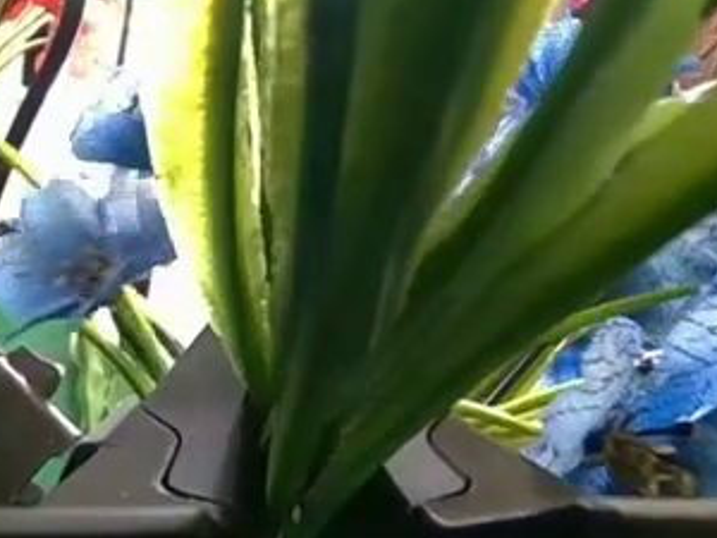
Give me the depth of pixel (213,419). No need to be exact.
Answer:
Around 3 in
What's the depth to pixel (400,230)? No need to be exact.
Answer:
Around 3 in
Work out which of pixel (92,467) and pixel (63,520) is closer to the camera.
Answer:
Pixel (63,520)
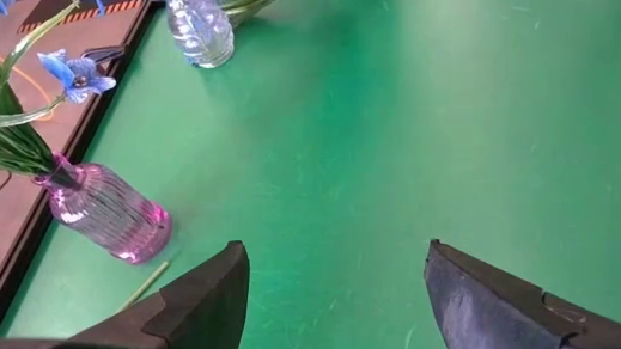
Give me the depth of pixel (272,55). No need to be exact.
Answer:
Around 20 in
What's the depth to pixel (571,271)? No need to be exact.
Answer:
Around 11 in
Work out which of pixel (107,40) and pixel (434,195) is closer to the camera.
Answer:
Pixel (434,195)
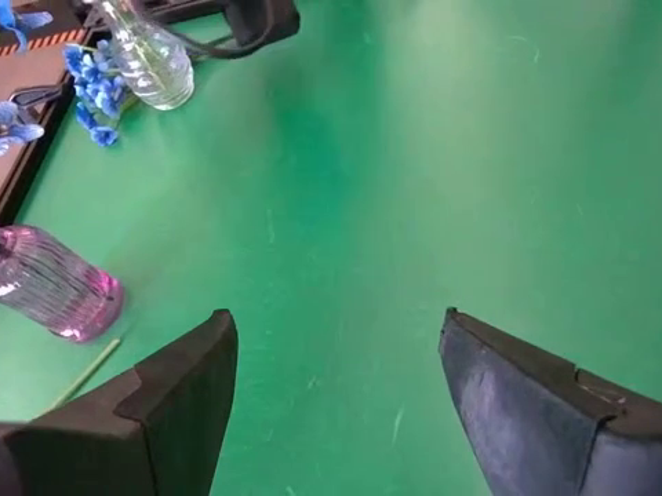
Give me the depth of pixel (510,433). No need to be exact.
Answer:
Around 3 in
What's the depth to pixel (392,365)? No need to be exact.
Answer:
Around 12 in
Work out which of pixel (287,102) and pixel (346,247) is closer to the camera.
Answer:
Pixel (346,247)
